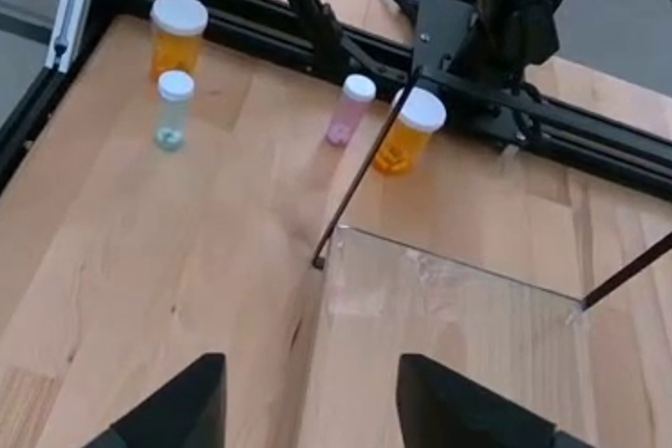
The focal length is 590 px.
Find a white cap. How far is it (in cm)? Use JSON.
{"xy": [179, 15], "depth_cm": 47.6}
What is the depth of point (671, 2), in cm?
299.8
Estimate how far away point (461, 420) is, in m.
0.080
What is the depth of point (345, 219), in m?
0.490
